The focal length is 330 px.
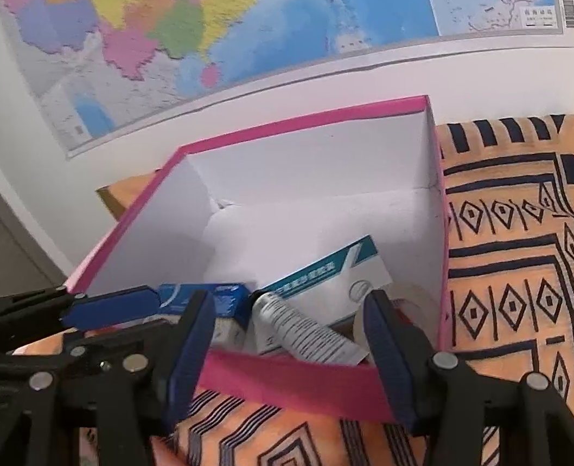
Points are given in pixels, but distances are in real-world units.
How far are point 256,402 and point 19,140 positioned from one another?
3.277 ft

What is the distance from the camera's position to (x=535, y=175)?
10.12 inches

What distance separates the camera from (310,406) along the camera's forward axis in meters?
0.194

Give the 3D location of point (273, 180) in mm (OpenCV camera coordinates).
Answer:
(-16, -61, 382)

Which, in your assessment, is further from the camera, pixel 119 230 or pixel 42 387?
pixel 119 230

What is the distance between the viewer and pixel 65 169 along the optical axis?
2.321ft

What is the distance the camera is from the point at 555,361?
6.22 inches

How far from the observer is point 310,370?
5.33 inches

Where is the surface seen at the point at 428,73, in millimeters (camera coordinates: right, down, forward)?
(140, -156, 282)

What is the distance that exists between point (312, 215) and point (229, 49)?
0.218 m

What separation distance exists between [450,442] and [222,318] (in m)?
0.243

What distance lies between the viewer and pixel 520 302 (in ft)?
0.669

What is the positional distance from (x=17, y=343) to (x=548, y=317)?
1.132 ft

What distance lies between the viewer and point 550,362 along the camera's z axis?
160 mm

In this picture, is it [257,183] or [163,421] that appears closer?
[163,421]

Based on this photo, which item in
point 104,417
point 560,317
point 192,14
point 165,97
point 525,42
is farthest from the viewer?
point 165,97

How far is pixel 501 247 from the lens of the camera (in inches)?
9.62

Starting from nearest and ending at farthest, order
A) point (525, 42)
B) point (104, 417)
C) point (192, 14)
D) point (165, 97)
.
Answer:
point (104, 417) → point (525, 42) → point (192, 14) → point (165, 97)

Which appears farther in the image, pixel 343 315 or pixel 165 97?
pixel 165 97

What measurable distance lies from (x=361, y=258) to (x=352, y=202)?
0.113 metres

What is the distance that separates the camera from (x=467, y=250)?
0.258m

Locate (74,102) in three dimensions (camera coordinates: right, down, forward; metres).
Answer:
(-0.410, -0.246, 0.512)

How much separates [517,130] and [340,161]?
7.28 inches
